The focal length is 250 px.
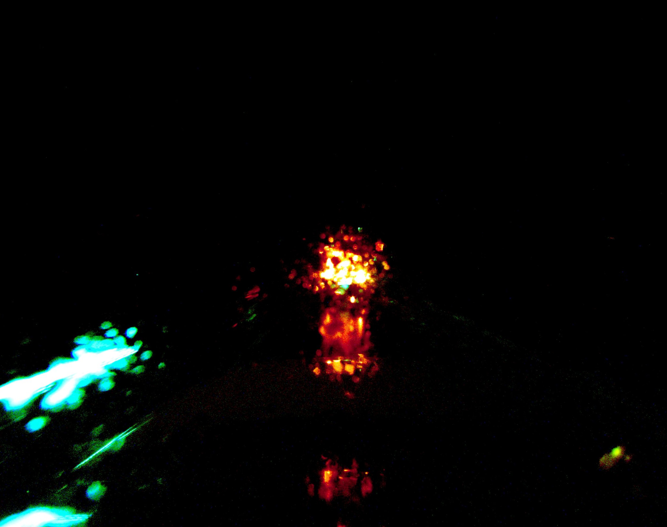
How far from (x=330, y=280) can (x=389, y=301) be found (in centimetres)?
275

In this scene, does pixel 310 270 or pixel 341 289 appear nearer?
pixel 341 289

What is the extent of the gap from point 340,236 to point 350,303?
51.9 metres

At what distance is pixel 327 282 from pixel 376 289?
363 cm

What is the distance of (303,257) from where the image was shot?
62606 mm

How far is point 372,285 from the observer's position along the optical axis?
15.2m

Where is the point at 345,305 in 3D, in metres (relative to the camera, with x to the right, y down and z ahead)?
(0.48, 1.73, 10.62)

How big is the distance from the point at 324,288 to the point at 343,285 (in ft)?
2.69

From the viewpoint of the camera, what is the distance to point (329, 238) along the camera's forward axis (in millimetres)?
62431

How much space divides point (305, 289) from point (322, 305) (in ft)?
18.9

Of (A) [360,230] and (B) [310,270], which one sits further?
(A) [360,230]

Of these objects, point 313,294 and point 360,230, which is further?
point 360,230

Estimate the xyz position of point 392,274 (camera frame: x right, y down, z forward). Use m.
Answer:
(4.05, 0.77, 17.52)

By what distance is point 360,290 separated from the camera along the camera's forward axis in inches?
419

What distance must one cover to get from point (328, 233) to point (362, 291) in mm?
52377

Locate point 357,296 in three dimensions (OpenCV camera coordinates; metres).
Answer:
(1.00, 1.39, 10.79)

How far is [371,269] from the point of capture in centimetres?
3823

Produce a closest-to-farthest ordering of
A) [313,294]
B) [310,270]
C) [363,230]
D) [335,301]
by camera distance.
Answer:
[335,301] < [313,294] < [310,270] < [363,230]

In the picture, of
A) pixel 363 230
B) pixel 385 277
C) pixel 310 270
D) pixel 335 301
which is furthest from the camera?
pixel 363 230

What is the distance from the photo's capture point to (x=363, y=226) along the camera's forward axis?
60.6 m

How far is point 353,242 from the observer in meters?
61.1

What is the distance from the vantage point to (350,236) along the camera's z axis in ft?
201

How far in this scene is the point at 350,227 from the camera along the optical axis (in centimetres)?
6131
